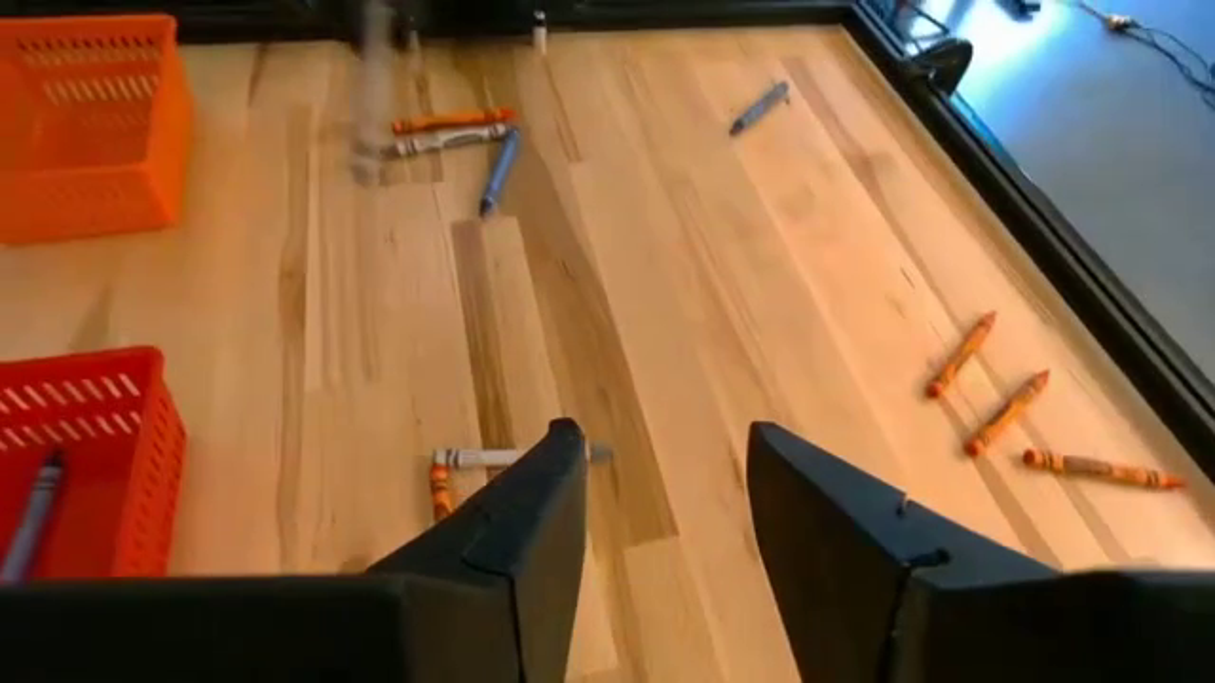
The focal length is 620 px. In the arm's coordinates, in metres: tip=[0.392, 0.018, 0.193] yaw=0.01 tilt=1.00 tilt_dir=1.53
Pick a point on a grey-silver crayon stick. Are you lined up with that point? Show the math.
Grey-silver crayon stick: pixel (27, 537)
Spot straight below the gripper: (604, 655)
Offset right in the image ≈ -0.255 m
Offset up in the image ≈ 0.038 m
Image right, in the arm's axes = (cos(yaw), sin(yaw)) = (cos(0.01), sin(0.01)) = (1.000, 0.010)
Image up, in the arm's axes = (-sin(yaw), cos(yaw)) = (-0.010, 1.000)
Move = offset right × image right + offset up × image up = -0.255 × (1.000, 0.010) + 0.038 × (-0.010, 1.000) = (-0.255, 0.035) m
Goal = tip + move = (0.392, 0.018) + (-0.255, 0.035) = (0.137, 0.053) m
Distance to move = √((-0.255)² + 0.035²) = 0.257 m
Lined up (within 0.02 m)? 0.257 ≥ 0.02, so no
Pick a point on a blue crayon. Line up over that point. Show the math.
Blue crayon: pixel (507, 152)
Spot straight below the gripper: (604, 655)
Offset right in the image ≈ -0.078 m
Offset up in the image ≈ 0.323 m
Image right, in the arm's axes = (cos(yaw), sin(yaw)) = (cos(0.01), sin(0.01)) = (1.000, 0.010)
Image up, in the arm's axes = (-sin(yaw), cos(yaw)) = (-0.010, 1.000)
Move = offset right × image right + offset up × image up = -0.078 × (1.000, 0.010) + 0.323 × (-0.010, 1.000) = (-0.081, 0.322) m
Goal = tip + move = (0.392, 0.018) + (-0.081, 0.322) = (0.311, 0.340) m
Distance to move = √((-0.081)² + 0.322²) = 0.332 m
Lined up already (within 0.02 m)? 0.332 ≥ 0.02, so no
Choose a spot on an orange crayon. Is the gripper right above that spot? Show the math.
Orange crayon: pixel (1035, 386)
Spot straight below the gripper: (604, 655)
Offset right in the image ≈ 0.264 m
Offset up in the image ≈ 0.154 m
Image right, in the arm's axes = (cos(yaw), sin(yaw)) = (cos(0.01), sin(0.01)) = (1.000, 0.010)
Image up, in the arm's axes = (-sin(yaw), cos(yaw)) = (-0.010, 1.000)
Move = offset right × image right + offset up × image up = 0.264 × (1.000, 0.010) + 0.154 × (-0.010, 1.000) = (0.262, 0.157) m
Goal = tip + move = (0.392, 0.018) + (0.262, 0.157) = (0.654, 0.175) m
Distance to move = √(0.262² + 0.157²) = 0.305 m
Lined up (within 0.02 m)? 0.305 ≥ 0.02, so no
